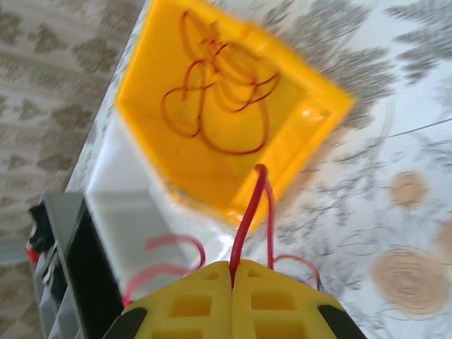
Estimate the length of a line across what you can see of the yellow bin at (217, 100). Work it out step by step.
Actual span ≈ 12.1 cm
Edges: (159, 173), (267, 34)
Apparent span = sqrt((267 - 159)^2 + (173 - 34)^2) = 176 px
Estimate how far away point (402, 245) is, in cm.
16.8
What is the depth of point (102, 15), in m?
0.42
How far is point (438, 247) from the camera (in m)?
0.16
